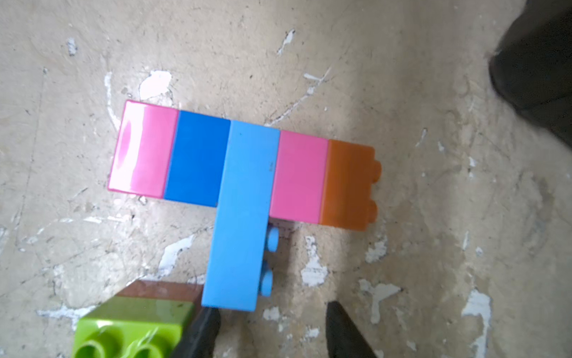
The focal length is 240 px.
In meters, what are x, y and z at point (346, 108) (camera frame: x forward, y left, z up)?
(0.132, -0.032, 0.035)

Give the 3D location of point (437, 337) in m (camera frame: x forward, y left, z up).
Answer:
(0.130, -0.078, -0.077)

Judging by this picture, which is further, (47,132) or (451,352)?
(451,352)

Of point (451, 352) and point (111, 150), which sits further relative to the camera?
point (451, 352)

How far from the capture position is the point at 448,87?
0.475ft

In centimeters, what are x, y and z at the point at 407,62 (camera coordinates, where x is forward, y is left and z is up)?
(14.2, -6.9, 6.2)

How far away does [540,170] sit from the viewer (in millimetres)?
151

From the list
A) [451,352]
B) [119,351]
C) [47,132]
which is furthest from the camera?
[451,352]

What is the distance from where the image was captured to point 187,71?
119 mm

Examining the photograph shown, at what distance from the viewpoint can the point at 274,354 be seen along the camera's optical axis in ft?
0.377

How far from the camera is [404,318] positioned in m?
0.128

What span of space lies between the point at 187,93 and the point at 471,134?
0.519 feet

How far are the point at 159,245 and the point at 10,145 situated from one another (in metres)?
0.081

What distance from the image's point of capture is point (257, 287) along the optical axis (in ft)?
0.282

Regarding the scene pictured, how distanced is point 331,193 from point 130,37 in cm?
12.1

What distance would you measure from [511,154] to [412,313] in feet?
0.340

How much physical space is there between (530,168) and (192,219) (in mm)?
192

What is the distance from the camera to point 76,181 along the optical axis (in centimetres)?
10.6

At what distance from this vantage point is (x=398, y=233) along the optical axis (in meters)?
0.132

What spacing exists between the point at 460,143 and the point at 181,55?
0.519 ft

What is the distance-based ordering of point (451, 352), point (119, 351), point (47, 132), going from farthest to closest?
1. point (451, 352)
2. point (47, 132)
3. point (119, 351)

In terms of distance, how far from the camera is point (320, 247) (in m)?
0.123
